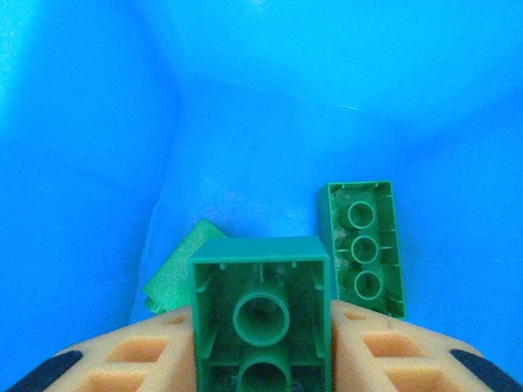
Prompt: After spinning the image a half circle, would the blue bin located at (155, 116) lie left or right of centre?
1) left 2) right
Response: 2

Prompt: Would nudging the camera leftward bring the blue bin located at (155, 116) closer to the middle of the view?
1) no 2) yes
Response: 2

